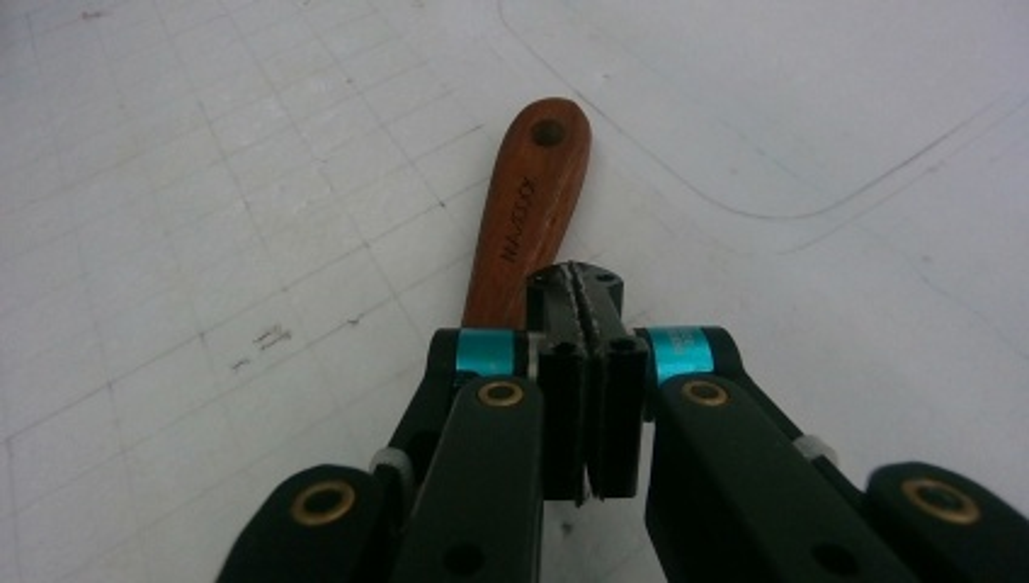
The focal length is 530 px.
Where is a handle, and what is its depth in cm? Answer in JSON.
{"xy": [544, 149], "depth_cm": 13.5}
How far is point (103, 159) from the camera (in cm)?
16.9
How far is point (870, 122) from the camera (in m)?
0.143
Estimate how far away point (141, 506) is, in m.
0.111
